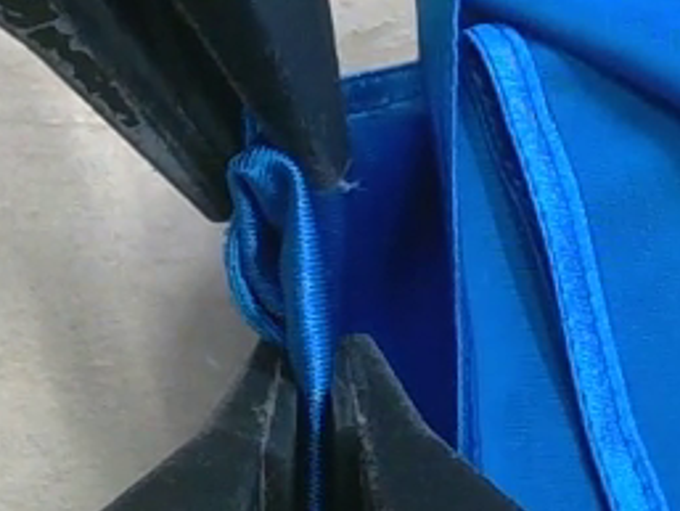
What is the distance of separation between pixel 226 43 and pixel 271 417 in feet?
0.121

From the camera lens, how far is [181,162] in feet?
0.420

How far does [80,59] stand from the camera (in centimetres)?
11.2

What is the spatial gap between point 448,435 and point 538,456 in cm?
1.3

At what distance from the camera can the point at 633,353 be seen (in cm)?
17.3

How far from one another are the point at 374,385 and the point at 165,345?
6.5 cm

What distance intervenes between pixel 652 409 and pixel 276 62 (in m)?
0.085

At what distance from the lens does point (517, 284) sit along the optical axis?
0.177 metres

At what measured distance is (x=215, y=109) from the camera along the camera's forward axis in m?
0.125

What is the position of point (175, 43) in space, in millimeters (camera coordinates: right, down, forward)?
(-17, -21, 116)

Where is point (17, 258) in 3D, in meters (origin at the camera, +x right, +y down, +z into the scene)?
(-0.052, 0.000, 0.184)

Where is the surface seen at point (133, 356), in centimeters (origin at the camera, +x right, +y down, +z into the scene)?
(-3.2, 1.5, 17.7)

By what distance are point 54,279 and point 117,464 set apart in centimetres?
3.3

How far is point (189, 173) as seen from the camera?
0.130 meters

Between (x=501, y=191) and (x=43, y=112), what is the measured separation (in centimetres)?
8.0

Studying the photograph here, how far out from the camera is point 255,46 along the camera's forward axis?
0.374ft

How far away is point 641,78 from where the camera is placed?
0.191m

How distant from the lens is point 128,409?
173 mm
